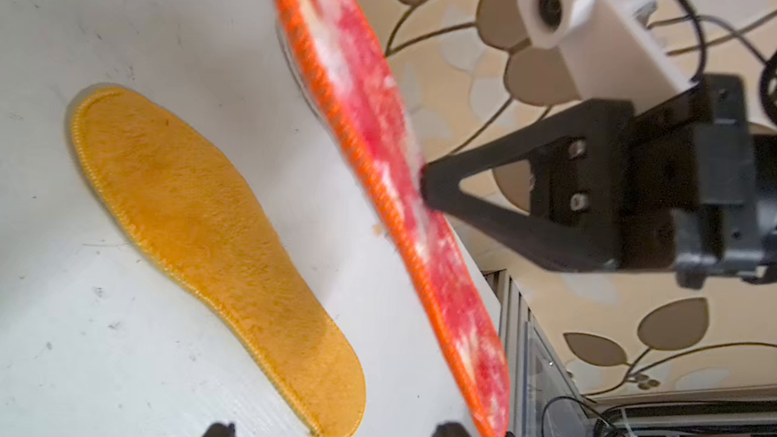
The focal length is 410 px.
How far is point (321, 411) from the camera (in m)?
0.248
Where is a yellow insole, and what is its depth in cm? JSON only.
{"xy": [179, 200], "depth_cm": 21.9}
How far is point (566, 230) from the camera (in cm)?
16.6
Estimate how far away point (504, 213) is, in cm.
17.4
